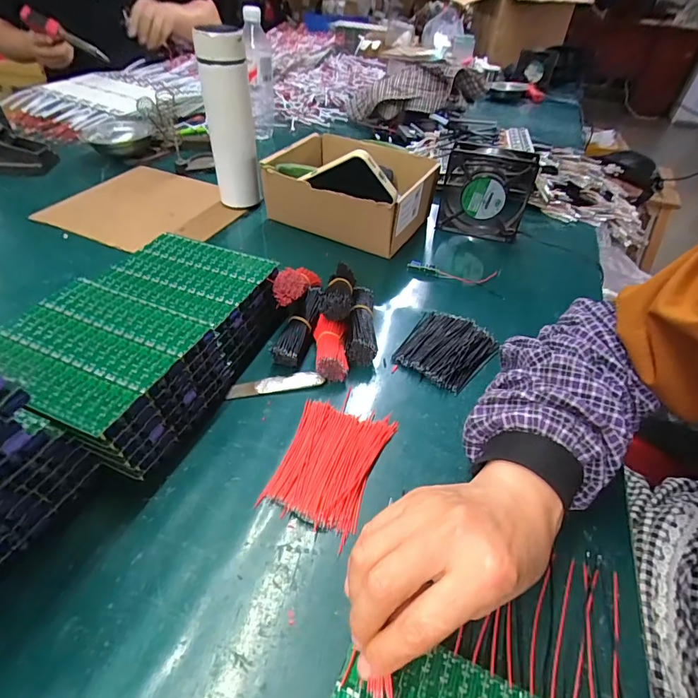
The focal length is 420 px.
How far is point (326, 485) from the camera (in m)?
0.338
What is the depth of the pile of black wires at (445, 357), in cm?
45.0
